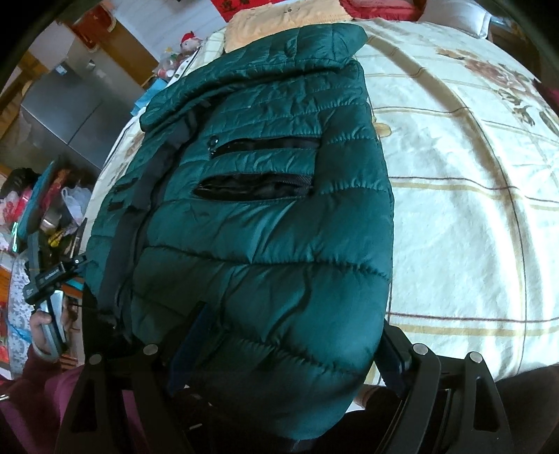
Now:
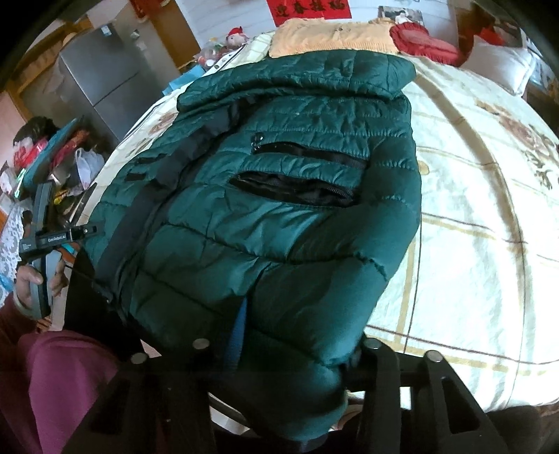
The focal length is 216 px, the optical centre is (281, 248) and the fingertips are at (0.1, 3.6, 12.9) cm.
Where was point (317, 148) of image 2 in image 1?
[268, 138]
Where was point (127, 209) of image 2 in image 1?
[112, 239]
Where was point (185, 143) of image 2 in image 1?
[152, 163]
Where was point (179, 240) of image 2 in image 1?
[160, 259]
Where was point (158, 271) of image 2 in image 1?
[147, 292]
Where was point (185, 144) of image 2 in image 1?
[152, 163]
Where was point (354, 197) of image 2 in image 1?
[310, 183]
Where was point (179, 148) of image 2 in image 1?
[146, 169]
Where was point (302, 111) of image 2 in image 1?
[253, 103]
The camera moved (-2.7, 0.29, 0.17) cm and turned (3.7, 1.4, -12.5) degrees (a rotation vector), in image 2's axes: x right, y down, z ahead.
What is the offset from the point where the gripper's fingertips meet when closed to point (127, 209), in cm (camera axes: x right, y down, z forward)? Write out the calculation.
Same point in image 1: (112, 239)
Lens distortion: too large to triangulate
Depth by eye: about 19.4 cm
Right of the camera: about -17.3 cm
Down from the camera: about -4.3 cm
From the fingertips = (right, down, depth) - fingertips = (-17.3, -4.3, 19.4) - (0.1, 3.6, 12.9) = (-17.4, -7.9, 6.5) cm
Would closing now pinch that exact spot? no
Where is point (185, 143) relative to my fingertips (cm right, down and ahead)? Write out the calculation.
Same point in image 1: (152, 163)
Lens distortion: too large to triangulate
Depth by eye: about 24.0 cm
Right of the camera: about -12.7 cm
Down from the camera: about -13.8 cm
From the fingertips = (right, down, depth) - fingertips = (-12.7, -13.8, 24.0) - (0.1, 3.6, 12.9) = (-12.8, -17.4, 11.1) cm
Would closing now pinch that exact spot? no
